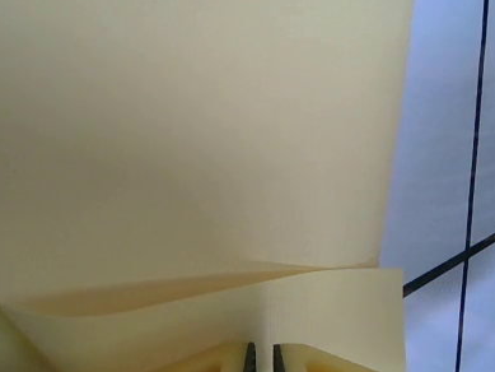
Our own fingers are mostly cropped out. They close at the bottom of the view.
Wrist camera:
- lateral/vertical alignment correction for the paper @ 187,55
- Left by 1.2 centimeters, up by 5.5 centimeters.
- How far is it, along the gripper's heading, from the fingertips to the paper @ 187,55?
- 1.1 centimeters.
